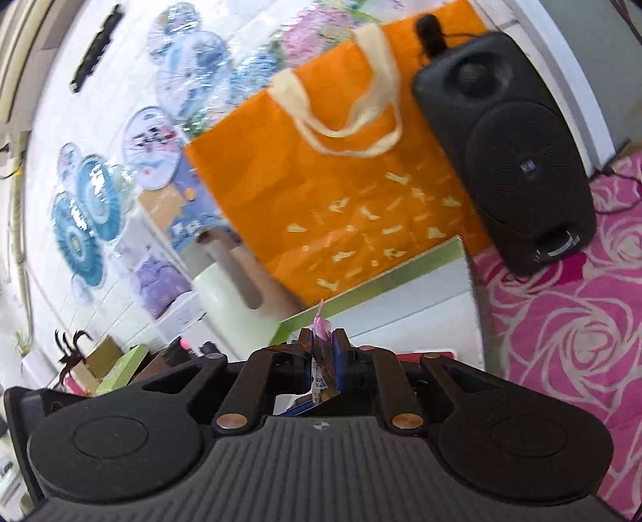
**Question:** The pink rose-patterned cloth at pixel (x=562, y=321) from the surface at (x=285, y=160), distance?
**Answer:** 34.6 cm

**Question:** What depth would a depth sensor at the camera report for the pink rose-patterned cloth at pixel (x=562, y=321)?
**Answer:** 19.2 cm

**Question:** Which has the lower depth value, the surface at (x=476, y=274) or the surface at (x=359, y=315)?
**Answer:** the surface at (x=476, y=274)

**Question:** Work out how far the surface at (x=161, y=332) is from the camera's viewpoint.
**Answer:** 67.7 cm

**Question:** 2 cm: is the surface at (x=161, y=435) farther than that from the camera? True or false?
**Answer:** true

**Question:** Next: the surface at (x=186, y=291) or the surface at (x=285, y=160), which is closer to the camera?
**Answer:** the surface at (x=285, y=160)

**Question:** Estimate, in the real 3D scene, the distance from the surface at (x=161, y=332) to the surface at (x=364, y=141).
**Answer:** 66.7 cm

